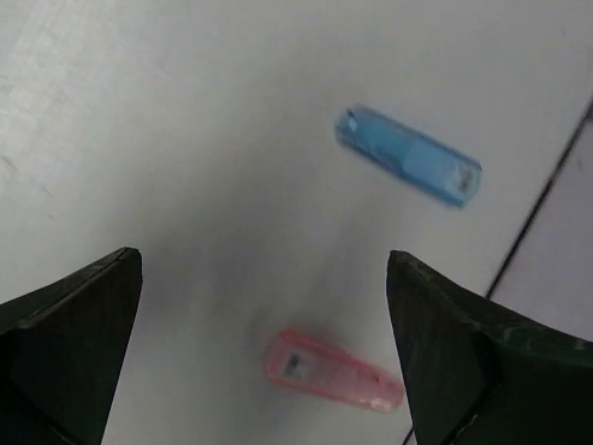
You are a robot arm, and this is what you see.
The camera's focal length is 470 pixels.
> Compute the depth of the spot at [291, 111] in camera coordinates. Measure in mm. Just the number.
227
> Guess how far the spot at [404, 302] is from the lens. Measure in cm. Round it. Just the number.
13
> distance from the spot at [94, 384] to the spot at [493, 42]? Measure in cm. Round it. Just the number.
25
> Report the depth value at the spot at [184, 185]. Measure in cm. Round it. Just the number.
22
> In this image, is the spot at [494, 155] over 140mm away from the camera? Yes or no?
Yes.
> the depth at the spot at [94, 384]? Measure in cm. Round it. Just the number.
11
